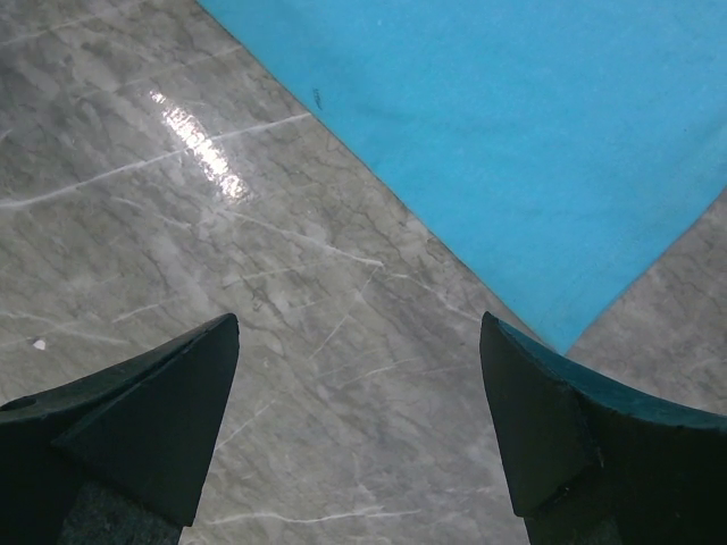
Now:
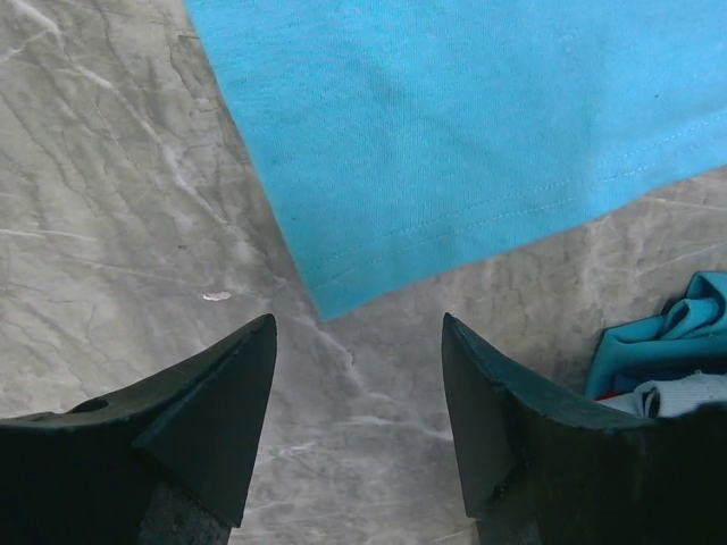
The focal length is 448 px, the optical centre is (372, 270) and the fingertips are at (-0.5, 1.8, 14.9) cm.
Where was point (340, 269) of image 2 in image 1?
[556, 317]
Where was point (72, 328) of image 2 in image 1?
[421, 420]
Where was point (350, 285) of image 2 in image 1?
[567, 325]
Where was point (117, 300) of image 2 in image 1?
[439, 391]
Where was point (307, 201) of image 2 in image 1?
[517, 286]
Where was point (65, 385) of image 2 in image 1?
[426, 464]
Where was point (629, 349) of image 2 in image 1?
out of view
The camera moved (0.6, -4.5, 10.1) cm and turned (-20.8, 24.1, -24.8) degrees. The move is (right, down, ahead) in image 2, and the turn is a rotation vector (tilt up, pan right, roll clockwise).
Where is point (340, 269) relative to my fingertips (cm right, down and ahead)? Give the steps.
In image 1: (556, 317)
Lens distortion: small
With the camera's turn undone = (556, 317) rotated by (20.8, -24.1, 24.8) degrees = (363, 187)
Disparity in y = 187 − 269 = -82 px
Pixels from centre = 187 − 270 = -83 px
Depth = (focal length × move down − pixels from centre × move ahead) / disparity = (448 × (-4.5) − (-83) × 10.1) / (-82) = (-2016 − (-838.3)) / (-82) = -1177.7 / (-82) = 14.4 cm
Right of the camera = (x − centre x) × depth / focal length = (340 − 372) × 14.4 / 448 = -1.0 cm
Down from the camera = (y − centre y) × depth / focal length = (269 − 270) × 14.4 / 448 = 0.0 cm
From the fingertips = (right, down, depth) − fingertips = (-1.0, 0.0, 14.4) − (-0.5, 1.8, 14.9) = (-0.5, -1.8, -0.5) cm
Is that point where the fingertips would close? maybe
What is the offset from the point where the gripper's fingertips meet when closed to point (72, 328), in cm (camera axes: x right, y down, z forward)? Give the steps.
In image 1: (421, 420)
Lens distortion: small
With the camera's turn undone = (421, 420) rotated by (20.8, -24.1, 24.8) degrees = (200, 224)
Disparity in x = 200 − 72 = 128 px
Pixels from centre = 200 − 372 = -172 px
Depth = (focal length × move right − pixels from centre × move ahead) / disparity = (448 × 0.6 − (-172) × 10.1) / 128 = (268.8 − (-1737.2)) / 128 = 2006 / 128 = 15.7 cm
Right of the camera ≈ -10.7 cm
Down from the camera ≈ 2.1 cm
From the fingertips = (right, down, depth) − fingertips = (-10.7, 2.1, 15.7) − (-0.5, 1.8, 14.9) = (-10.2, 0.3, 0.8) cm
Is that point where the fingertips would close? no
